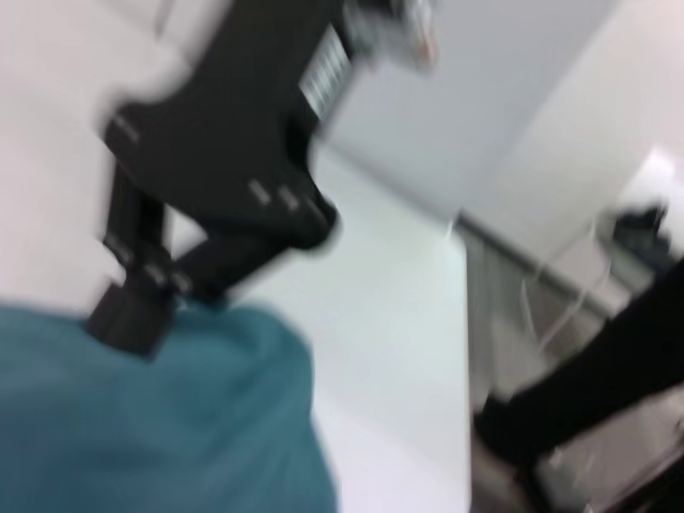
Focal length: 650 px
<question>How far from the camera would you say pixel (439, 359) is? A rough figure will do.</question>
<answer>around 21 inches</answer>
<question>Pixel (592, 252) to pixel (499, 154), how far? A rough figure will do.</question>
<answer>around 83 inches</answer>
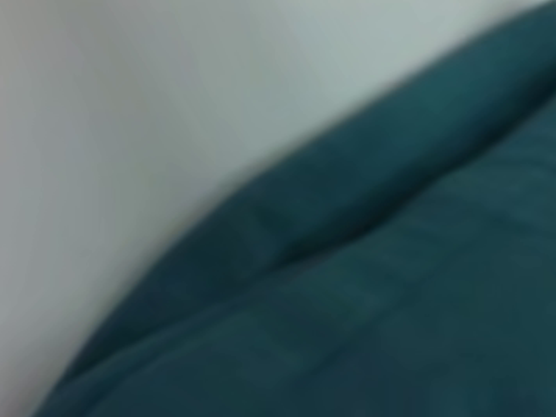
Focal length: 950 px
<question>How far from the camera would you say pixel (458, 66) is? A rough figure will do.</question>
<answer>around 12 inches</answer>
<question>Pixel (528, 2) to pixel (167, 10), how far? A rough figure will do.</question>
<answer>around 6 inches</answer>
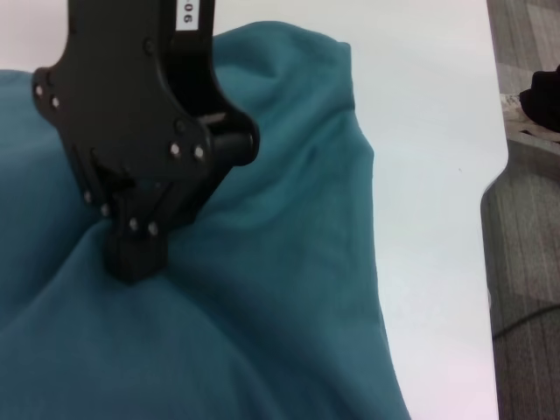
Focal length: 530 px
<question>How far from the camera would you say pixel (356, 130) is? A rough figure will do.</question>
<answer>around 13 inches</answer>
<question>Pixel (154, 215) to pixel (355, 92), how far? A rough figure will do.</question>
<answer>around 9 inches</answer>
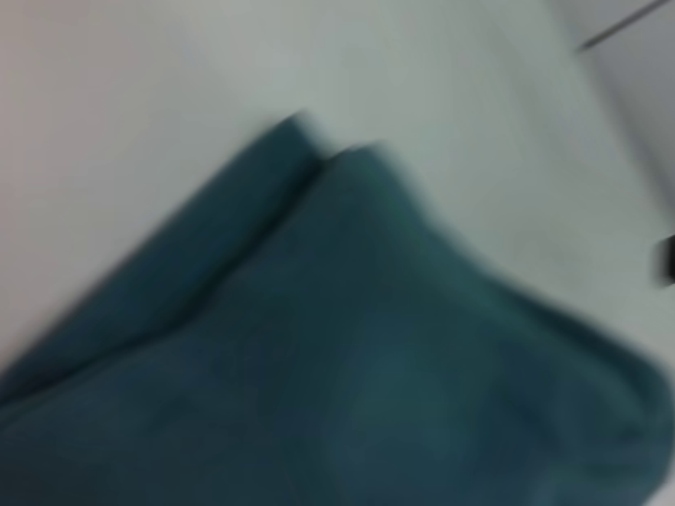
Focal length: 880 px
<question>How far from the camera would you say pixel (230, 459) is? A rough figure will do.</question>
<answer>around 9 inches</answer>
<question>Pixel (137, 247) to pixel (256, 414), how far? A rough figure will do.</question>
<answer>around 3 inches</answer>
